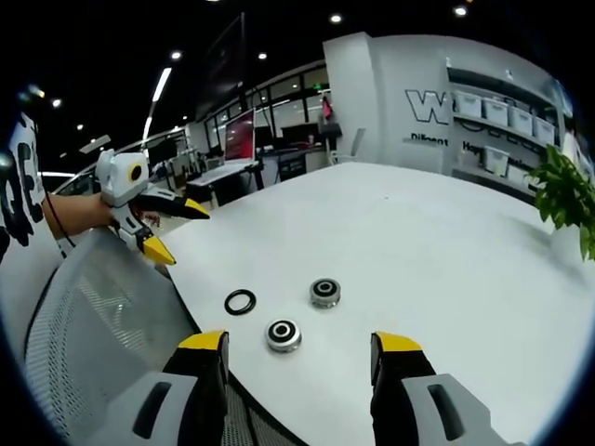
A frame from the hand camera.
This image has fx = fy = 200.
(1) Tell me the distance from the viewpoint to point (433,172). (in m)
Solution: 0.93 meters
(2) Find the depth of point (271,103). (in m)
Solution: 3.74 meters
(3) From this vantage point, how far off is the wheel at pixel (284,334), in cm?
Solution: 20 centimeters
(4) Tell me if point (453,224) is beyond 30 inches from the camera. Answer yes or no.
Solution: No
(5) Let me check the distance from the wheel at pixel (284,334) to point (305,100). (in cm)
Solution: 418 centimeters
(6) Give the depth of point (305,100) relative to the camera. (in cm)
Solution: 328 centimeters
